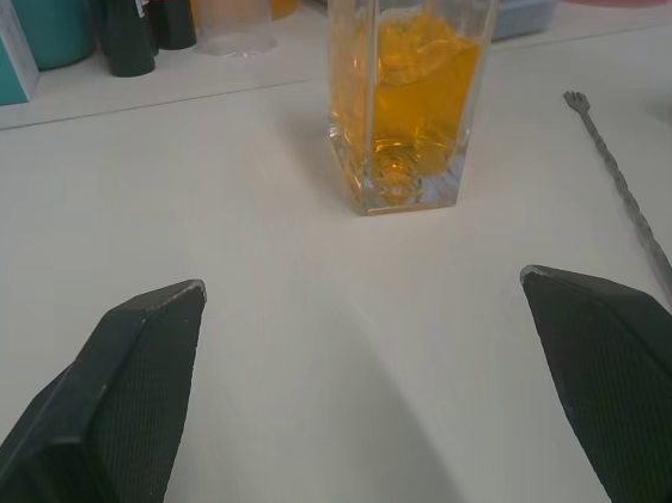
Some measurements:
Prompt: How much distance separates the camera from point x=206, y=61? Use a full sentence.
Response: The range from the camera to point x=206, y=61 is 39.7 centimeters.

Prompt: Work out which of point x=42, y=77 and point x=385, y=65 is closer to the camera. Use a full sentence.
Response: In this photo, of point x=42, y=77 and point x=385, y=65, the one closer to the camera is point x=385, y=65.

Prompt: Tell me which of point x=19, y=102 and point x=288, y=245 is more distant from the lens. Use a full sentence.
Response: Of point x=19, y=102 and point x=288, y=245, the more distant from the viewpoint is point x=19, y=102.

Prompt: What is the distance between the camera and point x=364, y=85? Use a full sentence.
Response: The distance between the lens and point x=364, y=85 is 20.8 centimeters.

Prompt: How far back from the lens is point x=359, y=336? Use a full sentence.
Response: The depth of point x=359, y=336 is 17.7 centimeters.

